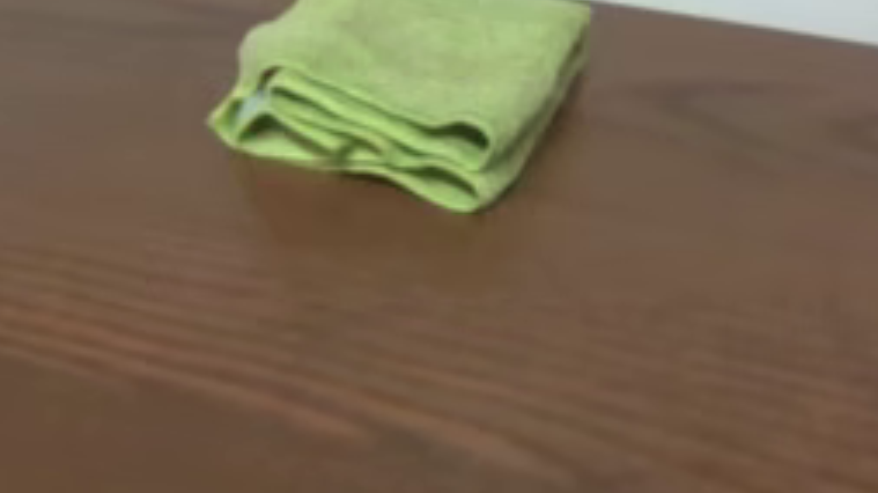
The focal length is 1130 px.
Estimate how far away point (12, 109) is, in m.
0.48
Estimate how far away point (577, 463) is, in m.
0.34
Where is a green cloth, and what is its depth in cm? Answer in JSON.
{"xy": [404, 78], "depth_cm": 46.0}
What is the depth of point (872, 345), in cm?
39.0
